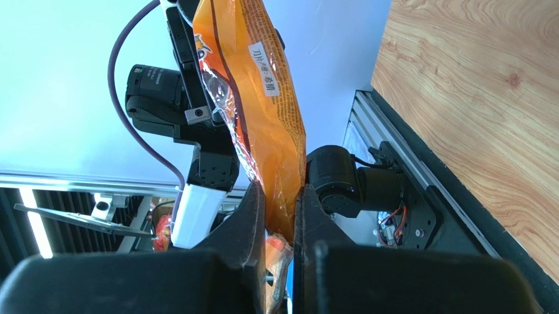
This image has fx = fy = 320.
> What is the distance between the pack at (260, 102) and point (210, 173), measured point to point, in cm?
roughly 26.4 cm
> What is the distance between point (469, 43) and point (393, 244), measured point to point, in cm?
roughly 28.7 cm
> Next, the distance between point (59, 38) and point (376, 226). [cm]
roughly 70.1 cm
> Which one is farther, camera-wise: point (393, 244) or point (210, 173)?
point (393, 244)
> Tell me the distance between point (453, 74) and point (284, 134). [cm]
roughly 33.6 cm
